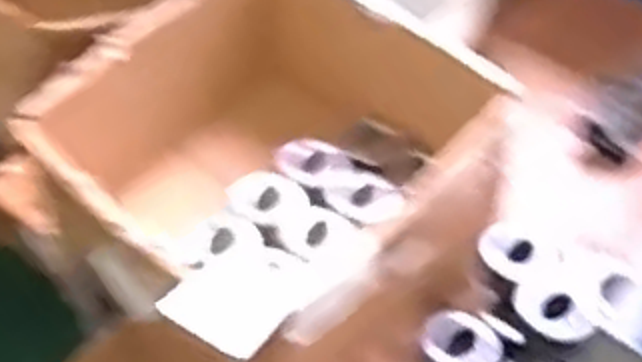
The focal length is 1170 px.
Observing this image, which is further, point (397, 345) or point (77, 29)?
point (77, 29)

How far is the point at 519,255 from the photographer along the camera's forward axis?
1.031 m

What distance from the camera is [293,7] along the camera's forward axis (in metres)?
1.127

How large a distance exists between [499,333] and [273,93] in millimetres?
338

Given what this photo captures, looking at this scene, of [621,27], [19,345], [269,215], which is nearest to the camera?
[269,215]

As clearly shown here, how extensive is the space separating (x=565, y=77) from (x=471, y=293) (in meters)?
0.294

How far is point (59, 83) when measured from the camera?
1.026 m

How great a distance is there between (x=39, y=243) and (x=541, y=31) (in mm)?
580

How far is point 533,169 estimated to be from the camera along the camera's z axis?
3.920 feet

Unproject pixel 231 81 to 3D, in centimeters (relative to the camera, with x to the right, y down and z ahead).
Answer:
(-8.9, -9.8, 116.0)

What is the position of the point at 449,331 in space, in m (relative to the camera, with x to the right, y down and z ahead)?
(0.112, 0.132, 1.018)

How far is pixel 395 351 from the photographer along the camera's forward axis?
102.3cm

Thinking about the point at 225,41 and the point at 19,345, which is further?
the point at 19,345

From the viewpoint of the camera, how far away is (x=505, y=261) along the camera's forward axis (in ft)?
3.444

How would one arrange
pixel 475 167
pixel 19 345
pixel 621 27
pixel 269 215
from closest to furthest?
pixel 475 167, pixel 269 215, pixel 621 27, pixel 19 345

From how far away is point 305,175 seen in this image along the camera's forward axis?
1.125 meters

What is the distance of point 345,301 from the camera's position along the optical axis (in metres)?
0.914

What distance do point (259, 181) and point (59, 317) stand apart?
36.59 inches

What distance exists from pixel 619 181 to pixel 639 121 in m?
0.064

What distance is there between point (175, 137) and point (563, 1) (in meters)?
0.456

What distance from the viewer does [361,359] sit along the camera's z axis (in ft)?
3.329

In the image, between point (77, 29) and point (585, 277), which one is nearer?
point (585, 277)

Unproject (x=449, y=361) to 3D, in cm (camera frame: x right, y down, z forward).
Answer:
(11.1, 15.6, 100.1)
